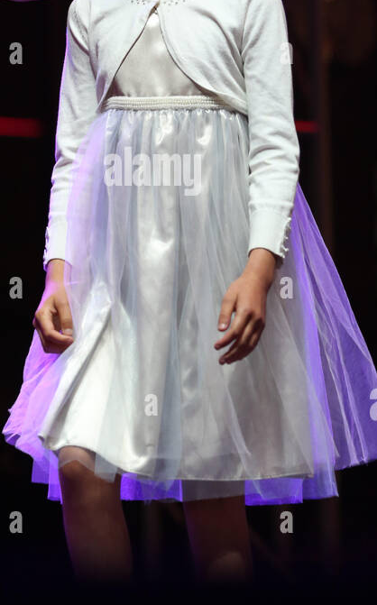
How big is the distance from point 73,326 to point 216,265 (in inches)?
9.4

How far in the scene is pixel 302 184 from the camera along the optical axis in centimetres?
1040

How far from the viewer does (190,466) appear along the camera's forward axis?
4.57 meters

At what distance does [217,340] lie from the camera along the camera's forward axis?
453 centimetres

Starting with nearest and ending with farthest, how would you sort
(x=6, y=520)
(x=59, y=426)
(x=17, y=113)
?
(x=59, y=426)
(x=6, y=520)
(x=17, y=113)

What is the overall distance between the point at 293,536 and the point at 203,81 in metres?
6.60

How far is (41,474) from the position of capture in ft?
16.4

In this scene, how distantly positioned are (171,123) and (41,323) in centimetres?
38

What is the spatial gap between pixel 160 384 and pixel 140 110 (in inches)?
19.3

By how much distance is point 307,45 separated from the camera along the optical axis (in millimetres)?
10157

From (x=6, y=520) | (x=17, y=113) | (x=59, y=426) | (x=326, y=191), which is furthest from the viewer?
(x=17, y=113)

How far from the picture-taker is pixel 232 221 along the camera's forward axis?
15.8ft

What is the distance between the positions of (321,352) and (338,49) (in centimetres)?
1394

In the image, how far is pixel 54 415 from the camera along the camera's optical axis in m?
4.56

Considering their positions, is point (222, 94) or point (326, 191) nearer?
point (222, 94)

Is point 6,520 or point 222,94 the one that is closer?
point 222,94

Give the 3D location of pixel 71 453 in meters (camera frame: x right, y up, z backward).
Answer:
(-0.17, -0.22, -4.53)

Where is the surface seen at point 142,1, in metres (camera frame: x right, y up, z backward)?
(-0.07, 0.48, -5.00)

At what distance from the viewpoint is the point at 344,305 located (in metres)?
4.99

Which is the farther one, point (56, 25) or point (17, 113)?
point (17, 113)

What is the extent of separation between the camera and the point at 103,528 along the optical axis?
177 inches

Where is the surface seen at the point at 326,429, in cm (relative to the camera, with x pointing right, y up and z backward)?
(21, -19, -475)

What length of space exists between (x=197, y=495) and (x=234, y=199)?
483mm
